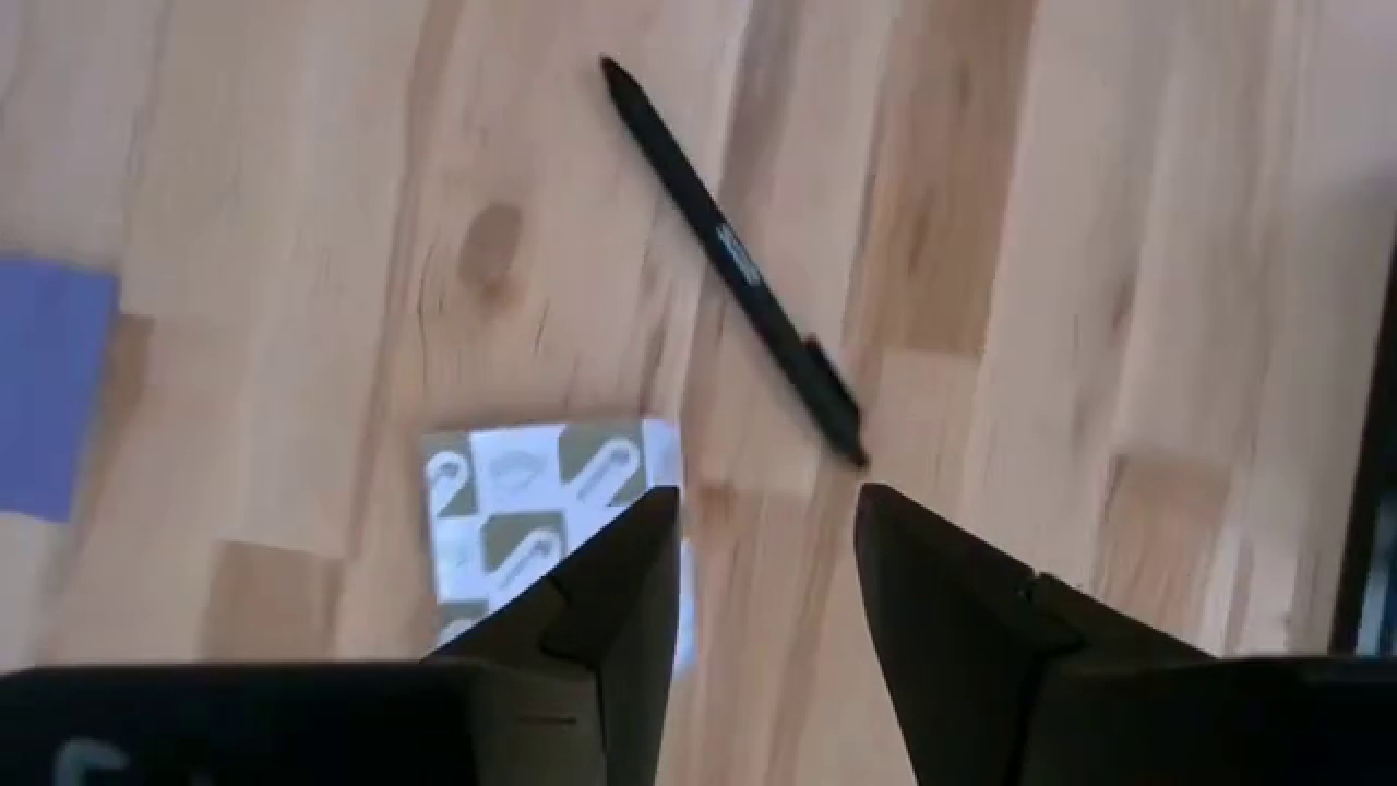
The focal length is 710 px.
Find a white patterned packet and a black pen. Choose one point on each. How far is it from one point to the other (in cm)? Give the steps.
White patterned packet: at (548, 525), depth ≈ 20.9 cm
Black pen: at (732, 260), depth ≈ 21.2 cm
Offset across the image ≈ 9.5 cm
Depth offset = 21.2 − 20.9 = 0.3 cm
Straight-line distance = √(offset across the image² + depth offset²) = √(9.5² + 0.3²) = 9.5 cm
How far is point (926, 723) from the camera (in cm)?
8.0
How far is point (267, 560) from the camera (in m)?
0.214
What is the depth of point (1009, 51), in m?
0.217
